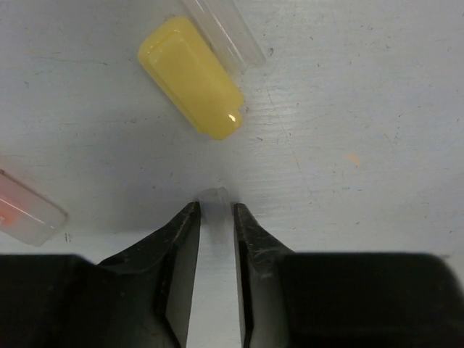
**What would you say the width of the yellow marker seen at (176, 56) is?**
0.9 in.

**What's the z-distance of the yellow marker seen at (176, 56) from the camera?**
3.9 in.

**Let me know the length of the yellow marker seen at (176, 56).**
1.8 in.

